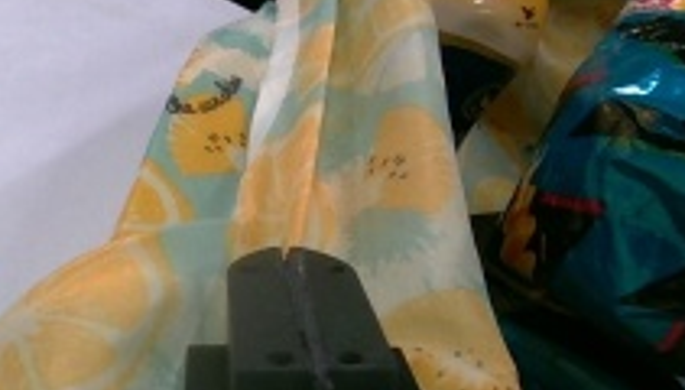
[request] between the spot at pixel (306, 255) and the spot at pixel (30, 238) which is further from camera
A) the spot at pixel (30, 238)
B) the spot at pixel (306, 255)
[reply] A) the spot at pixel (30, 238)
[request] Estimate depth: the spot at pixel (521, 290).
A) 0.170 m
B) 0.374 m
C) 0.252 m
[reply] A) 0.170 m
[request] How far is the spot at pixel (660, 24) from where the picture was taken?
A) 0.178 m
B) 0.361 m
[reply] A) 0.178 m
